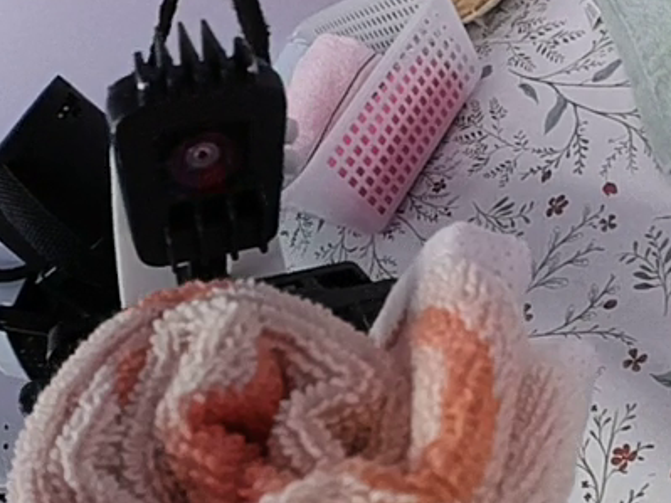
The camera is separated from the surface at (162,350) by 65 mm.
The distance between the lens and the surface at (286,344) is 67 mm.
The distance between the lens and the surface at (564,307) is 310 mm.
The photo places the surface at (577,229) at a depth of 333 mm.
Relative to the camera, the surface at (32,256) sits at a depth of 220 mm.
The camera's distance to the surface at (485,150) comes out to 447 mm.
